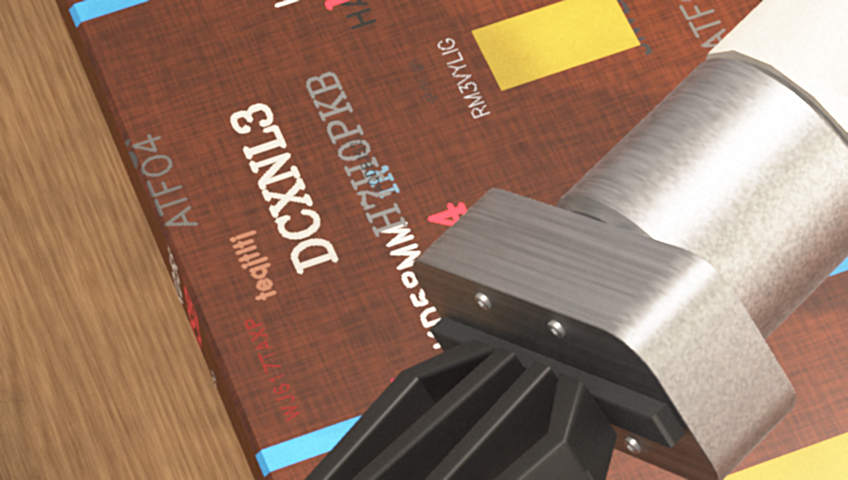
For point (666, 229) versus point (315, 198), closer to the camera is point (666, 229).
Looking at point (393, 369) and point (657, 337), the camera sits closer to point (657, 337).
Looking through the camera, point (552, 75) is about 1089 mm away.
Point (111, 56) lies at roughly 1099 mm from the camera.
